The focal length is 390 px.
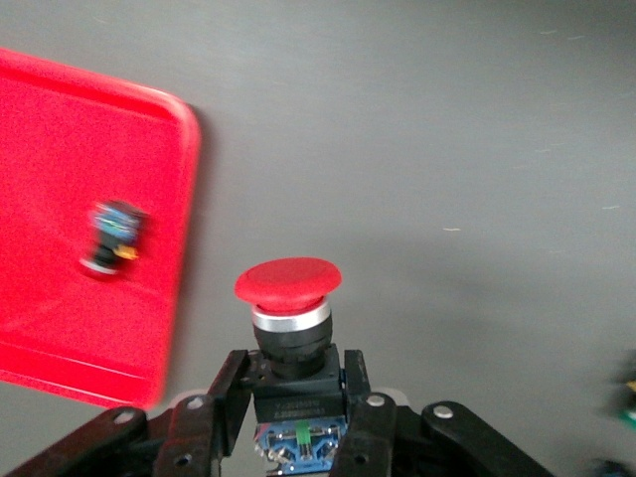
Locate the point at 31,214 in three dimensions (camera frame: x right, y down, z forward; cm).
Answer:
(-29.4, -2.9, 38.7)

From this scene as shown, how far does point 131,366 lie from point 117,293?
86 mm

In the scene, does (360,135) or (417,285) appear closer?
(360,135)

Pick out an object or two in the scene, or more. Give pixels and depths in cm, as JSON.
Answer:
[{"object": "red tray", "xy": [60, 149], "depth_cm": 36.7}, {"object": "red-capped button", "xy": [288, 281], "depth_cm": 13.7}]

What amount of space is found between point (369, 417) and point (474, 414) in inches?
1.19

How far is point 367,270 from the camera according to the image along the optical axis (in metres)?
0.379

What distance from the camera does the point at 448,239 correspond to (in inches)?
14.35

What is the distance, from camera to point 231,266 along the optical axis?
386 mm

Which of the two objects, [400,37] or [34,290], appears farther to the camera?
[34,290]

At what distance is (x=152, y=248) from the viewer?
38.6 centimetres

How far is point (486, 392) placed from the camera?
40.3cm

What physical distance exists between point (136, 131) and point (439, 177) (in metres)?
0.283

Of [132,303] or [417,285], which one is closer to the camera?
[417,285]

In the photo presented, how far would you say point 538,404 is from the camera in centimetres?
40.3

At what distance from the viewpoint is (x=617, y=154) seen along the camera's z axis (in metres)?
0.334

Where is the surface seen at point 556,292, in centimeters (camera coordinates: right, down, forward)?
(22.8, 4.8, 37.0)

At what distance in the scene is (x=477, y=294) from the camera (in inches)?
14.82

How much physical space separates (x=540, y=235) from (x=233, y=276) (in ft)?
0.978
